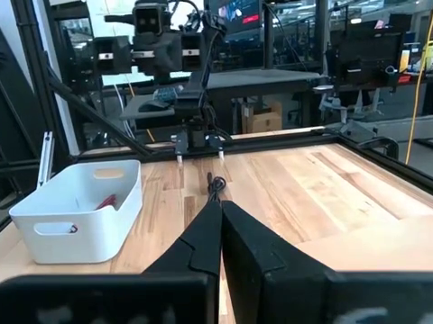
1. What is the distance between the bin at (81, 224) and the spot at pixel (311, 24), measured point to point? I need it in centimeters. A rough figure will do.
402 cm
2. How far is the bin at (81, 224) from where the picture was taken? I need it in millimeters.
Looks like 360 mm.
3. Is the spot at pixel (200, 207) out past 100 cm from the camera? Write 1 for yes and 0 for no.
0
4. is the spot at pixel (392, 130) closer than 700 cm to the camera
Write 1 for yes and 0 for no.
1
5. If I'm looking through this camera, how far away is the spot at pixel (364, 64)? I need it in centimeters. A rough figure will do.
Around 230 cm.
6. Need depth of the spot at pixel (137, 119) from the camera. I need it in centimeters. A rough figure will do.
Depth: 107 cm.
